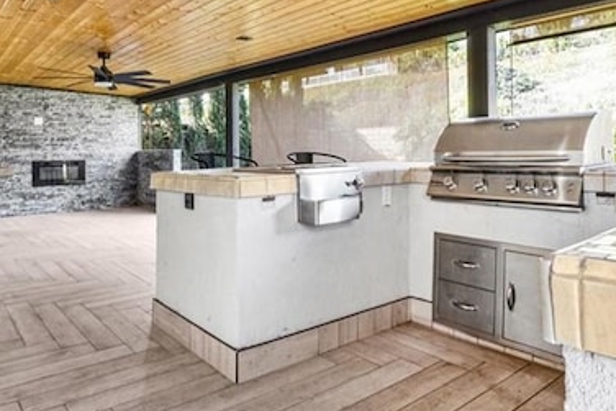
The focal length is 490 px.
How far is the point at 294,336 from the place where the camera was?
256 cm

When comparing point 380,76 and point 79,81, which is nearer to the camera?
point 380,76

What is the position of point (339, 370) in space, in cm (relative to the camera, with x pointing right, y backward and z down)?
(15, -249, 81)

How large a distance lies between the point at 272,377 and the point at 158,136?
8.11 m

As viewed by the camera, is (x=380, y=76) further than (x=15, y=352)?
Yes

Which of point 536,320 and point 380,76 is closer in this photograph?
point 536,320

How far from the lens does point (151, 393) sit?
2211 mm

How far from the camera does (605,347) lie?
0.41 meters

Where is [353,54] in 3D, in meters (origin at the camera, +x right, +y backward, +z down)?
(0.45, -5.07, -1.55)

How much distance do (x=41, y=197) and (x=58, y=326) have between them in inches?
259

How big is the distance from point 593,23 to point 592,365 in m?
3.80

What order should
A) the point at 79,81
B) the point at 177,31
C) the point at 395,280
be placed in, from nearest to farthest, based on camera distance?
1. the point at 395,280
2. the point at 177,31
3. the point at 79,81

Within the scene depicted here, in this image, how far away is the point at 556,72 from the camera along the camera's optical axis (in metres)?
3.76

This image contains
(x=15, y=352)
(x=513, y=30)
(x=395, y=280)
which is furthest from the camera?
(x=513, y=30)

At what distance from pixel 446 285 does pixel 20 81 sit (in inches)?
305

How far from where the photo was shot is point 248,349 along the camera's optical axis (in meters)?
2.37

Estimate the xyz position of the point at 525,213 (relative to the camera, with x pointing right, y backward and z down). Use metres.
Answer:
(1.14, -2.70, 0.04)

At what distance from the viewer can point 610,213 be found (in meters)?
2.47

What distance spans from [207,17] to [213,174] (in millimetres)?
2202

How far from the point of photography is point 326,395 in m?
2.24

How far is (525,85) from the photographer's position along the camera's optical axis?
3.90 meters

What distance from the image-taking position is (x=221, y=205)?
239cm

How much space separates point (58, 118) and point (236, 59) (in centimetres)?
463
